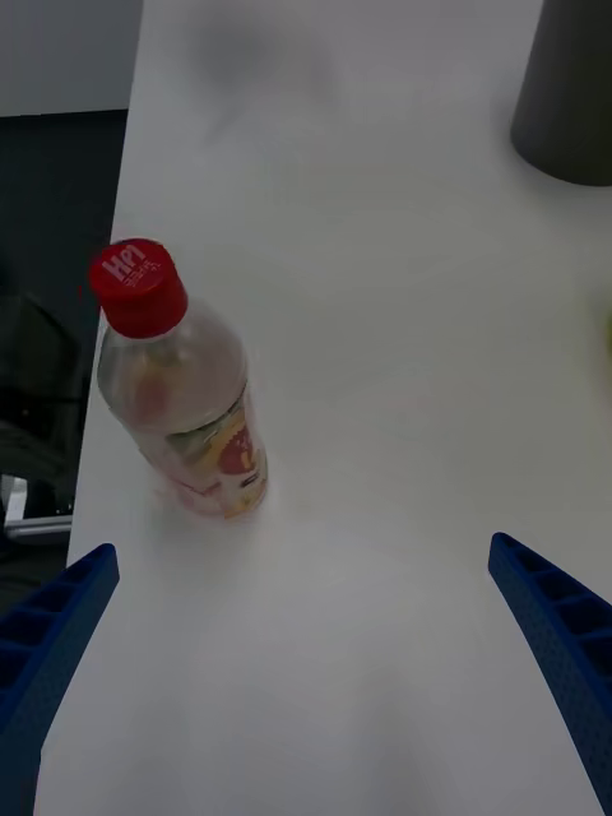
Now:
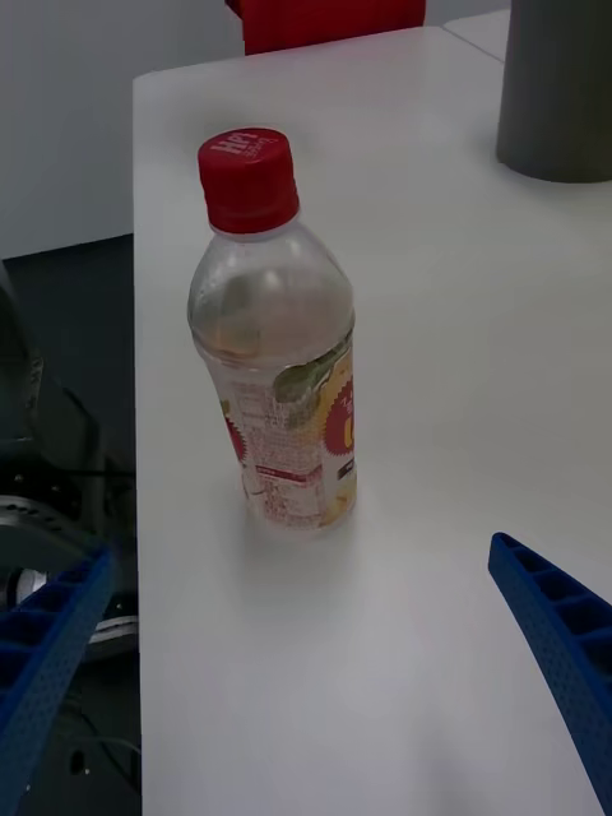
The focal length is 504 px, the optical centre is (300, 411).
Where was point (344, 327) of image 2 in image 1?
[229, 399]
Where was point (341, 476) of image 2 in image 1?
[243, 485]
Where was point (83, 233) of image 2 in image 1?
[101, 99]
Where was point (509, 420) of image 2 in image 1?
[423, 441]
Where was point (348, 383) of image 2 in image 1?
[240, 432]
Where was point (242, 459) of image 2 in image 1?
[156, 465]
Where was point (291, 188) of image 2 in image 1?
[176, 302]
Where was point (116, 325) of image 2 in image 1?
hidden
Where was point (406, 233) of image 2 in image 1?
[392, 215]
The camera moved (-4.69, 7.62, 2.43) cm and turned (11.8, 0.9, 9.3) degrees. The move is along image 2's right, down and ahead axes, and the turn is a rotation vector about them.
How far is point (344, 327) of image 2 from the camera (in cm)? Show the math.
Same point in image 1: (229, 399)
Lens distortion: small
Corrected for the turn = (229, 399) rotated by (-11.8, -0.9, -9.3) degrees = (227, 516)
Shift in y = 516 - 327 = 189 px
Pixels from centre = 516 - 411 = 105 px
Depth = (focal length · move down - pixels from centre · move ahead) / shift = (504 · 7.62 - 105 · 2.43) / 189 = (3840.48 - 255.15) / 189 = 3585.33 / 189 = 19.0 cm
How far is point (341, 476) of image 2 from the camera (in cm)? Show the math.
Same point in image 1: (243, 485)
Lens distortion: small
Corrected for the turn = (243, 485) rotated by (-11.8, -0.9, -9.3) degrees = (254, 605)
Shift in y = 605 - 476 = 129 px
Pixels from centre = 605 - 411 = 194 px
Depth = (focal length · move down - pixels from centre · move ahead) / shift = (504 · 7.62 - 194 · 2.43) / 129 = (3840.48 - 471.42) / 129 = 3369.06 / 129 = 26.1 cm
